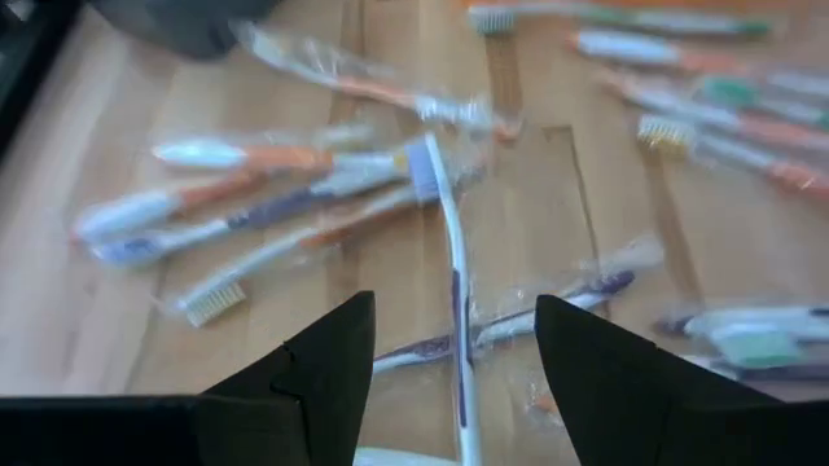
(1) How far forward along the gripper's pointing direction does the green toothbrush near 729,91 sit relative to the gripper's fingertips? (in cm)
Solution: 15.5 cm
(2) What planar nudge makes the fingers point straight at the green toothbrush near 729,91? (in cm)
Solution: Right: 16.7 cm, up: 5.3 cm
